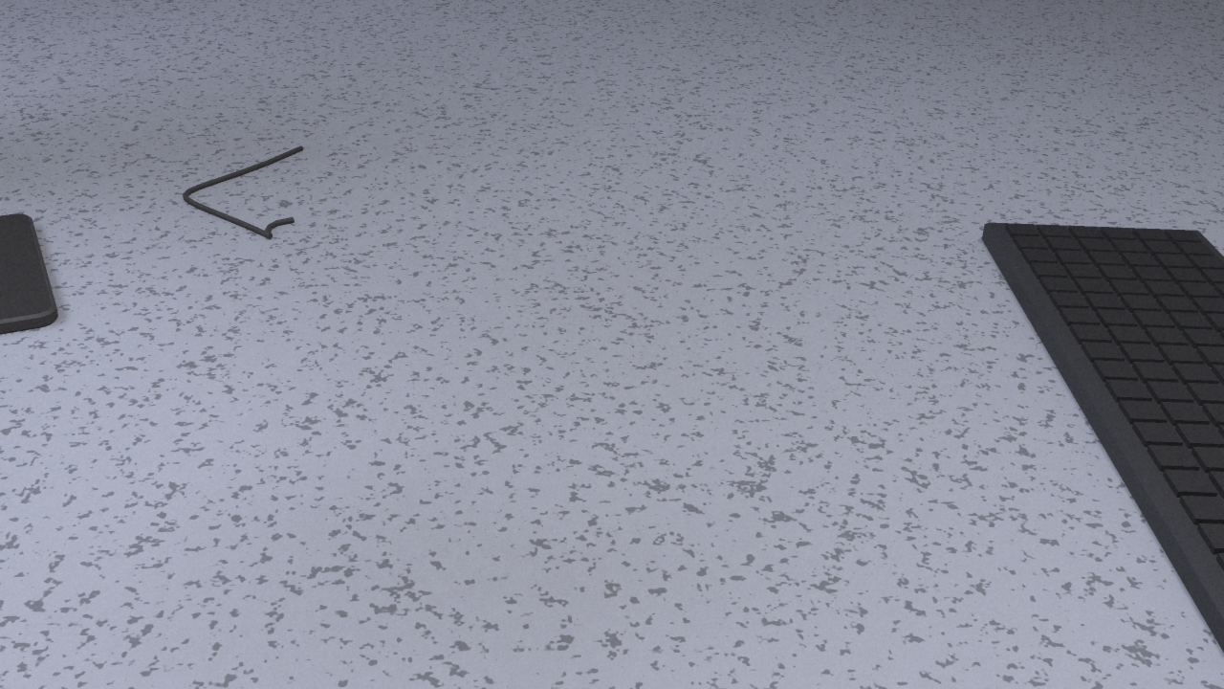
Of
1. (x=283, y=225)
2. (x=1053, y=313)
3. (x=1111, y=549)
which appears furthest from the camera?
(x=283, y=225)

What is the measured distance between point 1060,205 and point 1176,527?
386 mm

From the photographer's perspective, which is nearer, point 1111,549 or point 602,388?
point 1111,549

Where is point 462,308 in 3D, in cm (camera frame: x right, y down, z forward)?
(-7.9, -1.9, 68.9)

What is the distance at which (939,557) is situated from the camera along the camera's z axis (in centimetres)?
51.0

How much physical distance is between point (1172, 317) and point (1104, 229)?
0.12 meters

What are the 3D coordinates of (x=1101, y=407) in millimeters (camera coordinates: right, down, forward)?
(222, 28, 592)

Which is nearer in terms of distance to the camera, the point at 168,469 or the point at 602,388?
the point at 168,469

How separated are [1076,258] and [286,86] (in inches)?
24.19

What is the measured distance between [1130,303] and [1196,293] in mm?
44

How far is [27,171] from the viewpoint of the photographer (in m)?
0.84

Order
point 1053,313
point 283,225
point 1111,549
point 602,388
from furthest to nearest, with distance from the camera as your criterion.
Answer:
1. point 283,225
2. point 1053,313
3. point 602,388
4. point 1111,549

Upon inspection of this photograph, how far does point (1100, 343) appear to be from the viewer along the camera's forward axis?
64.1 cm

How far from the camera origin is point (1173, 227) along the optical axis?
2.704 ft

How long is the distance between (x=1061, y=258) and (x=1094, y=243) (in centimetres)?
3.5

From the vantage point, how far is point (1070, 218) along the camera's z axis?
832 millimetres

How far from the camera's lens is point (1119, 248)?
74.7cm

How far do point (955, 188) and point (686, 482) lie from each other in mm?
413

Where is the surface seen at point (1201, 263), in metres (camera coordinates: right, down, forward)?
(0.331, -0.045, 0.732)

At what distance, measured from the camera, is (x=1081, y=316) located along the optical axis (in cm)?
66.7

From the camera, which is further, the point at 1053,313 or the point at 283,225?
the point at 283,225

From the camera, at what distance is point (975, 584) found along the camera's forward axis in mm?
496

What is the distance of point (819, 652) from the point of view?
1.506 ft
